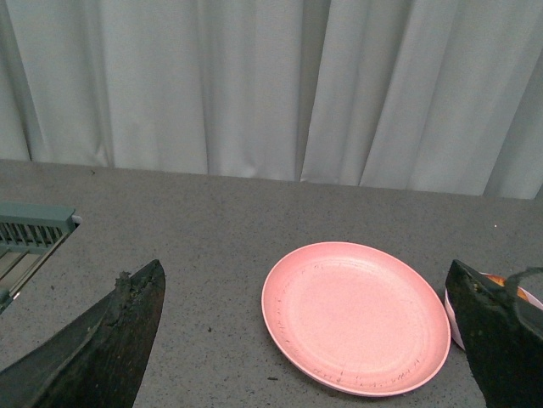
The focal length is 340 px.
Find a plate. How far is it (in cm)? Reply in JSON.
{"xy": [351, 314], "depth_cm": 42.6}
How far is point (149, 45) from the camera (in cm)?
59.0
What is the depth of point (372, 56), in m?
0.587
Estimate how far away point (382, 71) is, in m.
0.602
